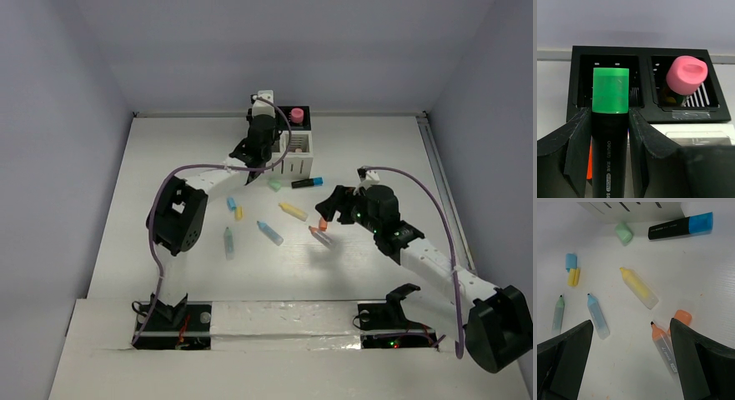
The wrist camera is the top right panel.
> Which of the green cap at (610, 98) and the desk organizer at (645, 85) sits nearer to my fingertips?
green cap
> Is the pink-capped stubby marker at (686, 75) leftward or rightward of the gripper?
right
> Where along the depth axis is the pink-capped stubby marker at (686, 75), counting from the camera, in m? Roughly is fine.
0.22
